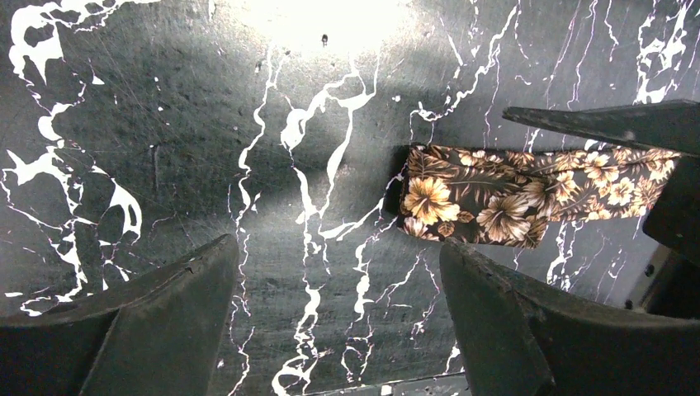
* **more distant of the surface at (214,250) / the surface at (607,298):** The surface at (607,298)
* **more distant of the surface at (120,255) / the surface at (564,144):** The surface at (564,144)
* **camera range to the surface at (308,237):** 20.5 cm
